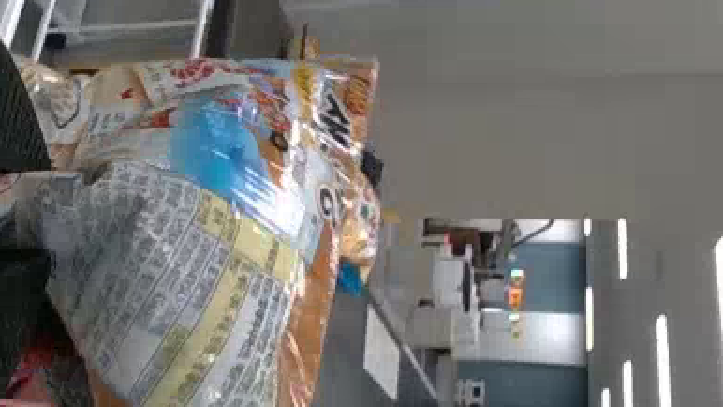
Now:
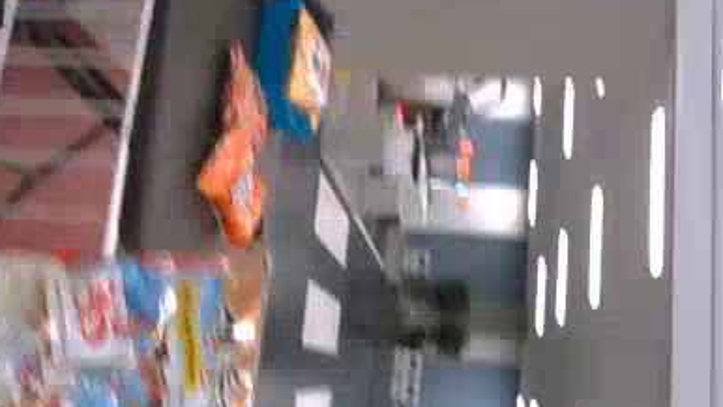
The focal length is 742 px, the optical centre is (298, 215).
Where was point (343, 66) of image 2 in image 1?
[391, 211]
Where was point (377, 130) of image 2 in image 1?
[425, 261]
